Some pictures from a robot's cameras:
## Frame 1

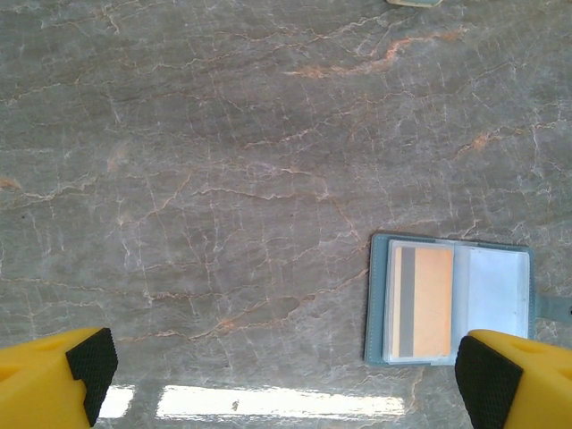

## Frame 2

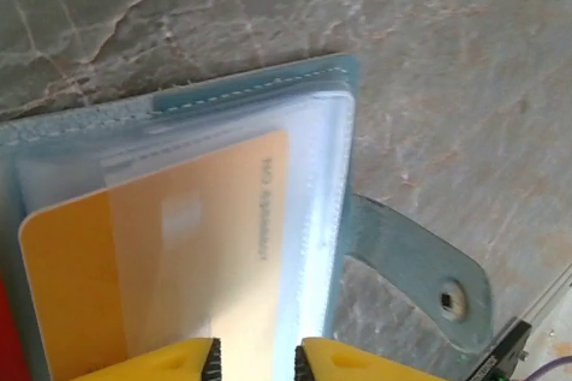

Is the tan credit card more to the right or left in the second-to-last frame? right
